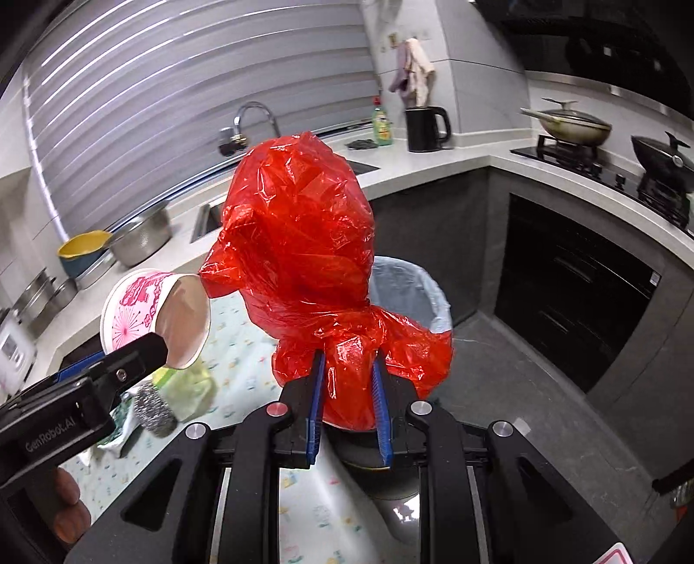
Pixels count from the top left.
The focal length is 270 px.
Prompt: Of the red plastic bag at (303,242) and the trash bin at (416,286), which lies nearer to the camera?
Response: Looks like the red plastic bag.

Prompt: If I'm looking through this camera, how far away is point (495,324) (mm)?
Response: It's roughly 1130 mm from the lens.

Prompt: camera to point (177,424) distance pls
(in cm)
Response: Estimated at 28.2 cm.

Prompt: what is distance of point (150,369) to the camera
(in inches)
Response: 4.1 in, roughly.

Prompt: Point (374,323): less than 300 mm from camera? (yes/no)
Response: Yes

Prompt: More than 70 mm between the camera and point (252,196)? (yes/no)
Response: Yes

